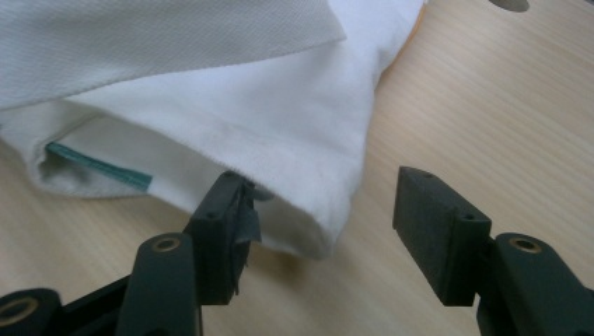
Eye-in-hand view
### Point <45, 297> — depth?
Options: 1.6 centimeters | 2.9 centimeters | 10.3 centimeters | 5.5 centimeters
5.5 centimeters

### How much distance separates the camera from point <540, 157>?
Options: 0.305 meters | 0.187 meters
0.187 meters

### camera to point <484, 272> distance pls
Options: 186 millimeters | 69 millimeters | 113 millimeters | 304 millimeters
69 millimeters

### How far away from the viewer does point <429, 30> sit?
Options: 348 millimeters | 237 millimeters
237 millimeters

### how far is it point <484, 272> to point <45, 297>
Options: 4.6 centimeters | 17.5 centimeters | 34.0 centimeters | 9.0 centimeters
9.0 centimeters

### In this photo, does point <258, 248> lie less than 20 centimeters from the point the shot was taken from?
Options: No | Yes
Yes

